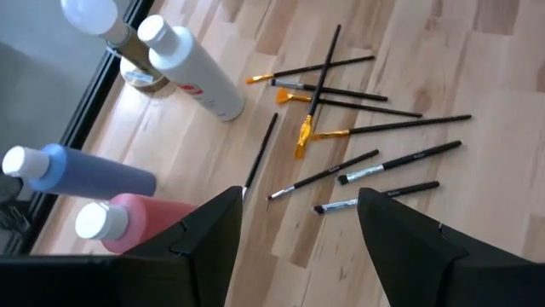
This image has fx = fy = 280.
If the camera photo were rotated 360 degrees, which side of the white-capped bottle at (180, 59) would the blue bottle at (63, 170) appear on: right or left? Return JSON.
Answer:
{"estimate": "left"}
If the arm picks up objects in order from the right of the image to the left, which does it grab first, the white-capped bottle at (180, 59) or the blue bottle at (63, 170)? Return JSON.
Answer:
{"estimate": "the white-capped bottle"}
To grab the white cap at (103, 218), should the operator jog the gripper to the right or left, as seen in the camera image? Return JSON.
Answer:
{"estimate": "left"}
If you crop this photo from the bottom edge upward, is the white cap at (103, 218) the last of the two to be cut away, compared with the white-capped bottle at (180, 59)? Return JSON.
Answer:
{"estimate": "no"}
